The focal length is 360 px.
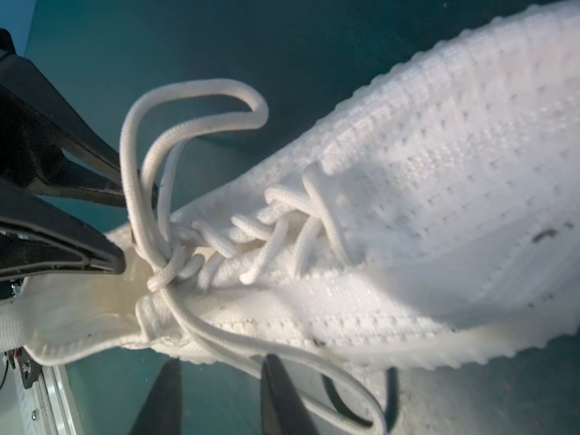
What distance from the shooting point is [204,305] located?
14.1cm

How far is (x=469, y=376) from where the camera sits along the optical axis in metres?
0.144

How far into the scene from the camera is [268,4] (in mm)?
181

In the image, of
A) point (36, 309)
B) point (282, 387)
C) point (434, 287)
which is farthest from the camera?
point (36, 309)

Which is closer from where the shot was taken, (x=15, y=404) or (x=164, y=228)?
(x=164, y=228)

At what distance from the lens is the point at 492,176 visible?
4.34 inches

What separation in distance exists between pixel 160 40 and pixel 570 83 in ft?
0.764

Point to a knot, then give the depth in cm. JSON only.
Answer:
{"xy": [165, 274], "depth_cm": 12.5}

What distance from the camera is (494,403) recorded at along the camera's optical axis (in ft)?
0.459

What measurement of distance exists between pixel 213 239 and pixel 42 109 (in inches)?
3.17

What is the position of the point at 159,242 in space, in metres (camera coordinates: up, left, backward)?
(-0.008, 0.047, -0.122)

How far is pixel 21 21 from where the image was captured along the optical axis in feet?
1.494

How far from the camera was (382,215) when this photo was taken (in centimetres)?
12.7

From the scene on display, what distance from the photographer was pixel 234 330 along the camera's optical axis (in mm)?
150

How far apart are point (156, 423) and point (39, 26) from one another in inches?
21.82

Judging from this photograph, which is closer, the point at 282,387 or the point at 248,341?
the point at 282,387

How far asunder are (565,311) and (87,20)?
1.333ft

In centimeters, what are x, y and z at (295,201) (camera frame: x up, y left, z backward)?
(0.6, -0.1, -12.3)
